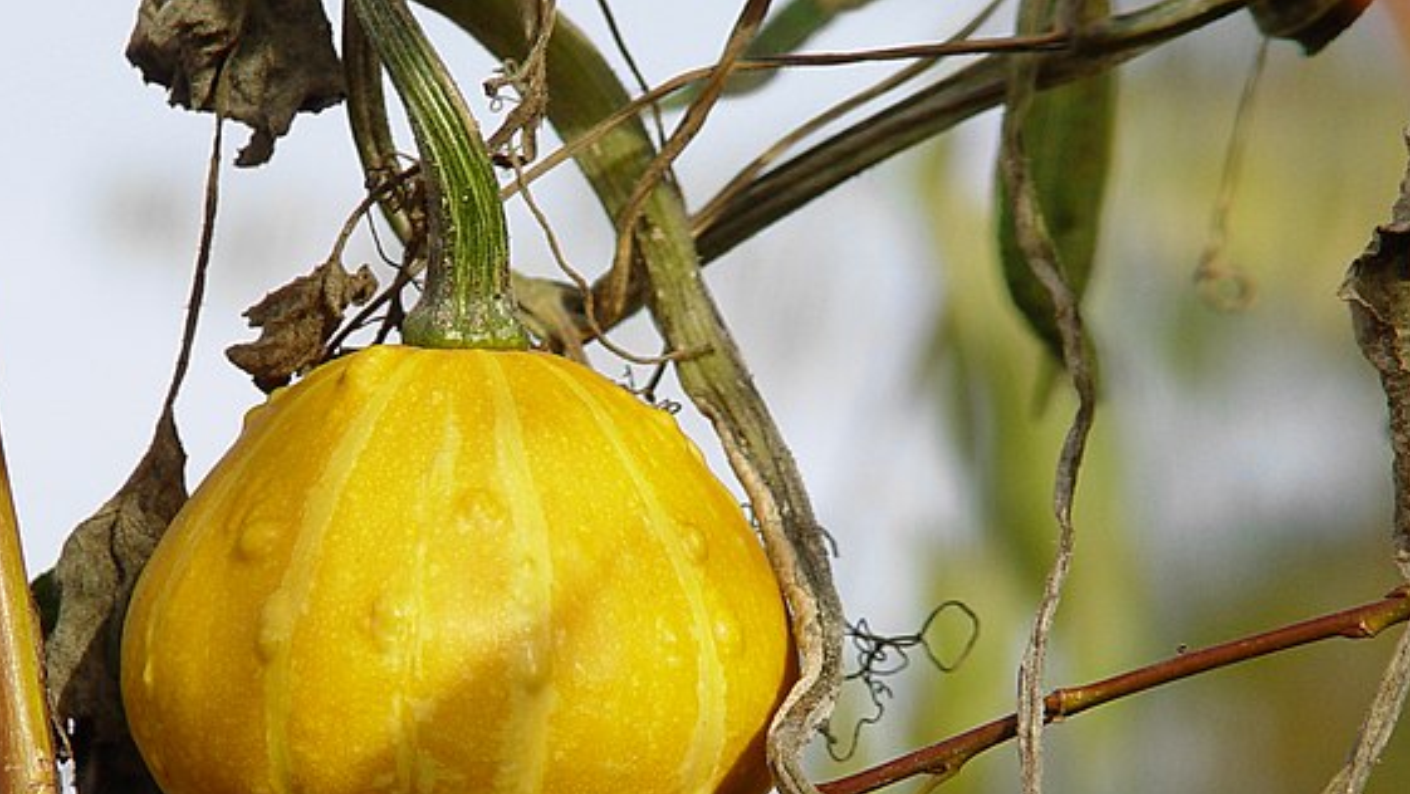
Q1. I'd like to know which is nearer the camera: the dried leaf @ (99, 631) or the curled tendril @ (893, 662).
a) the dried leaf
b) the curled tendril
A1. a) the dried leaf

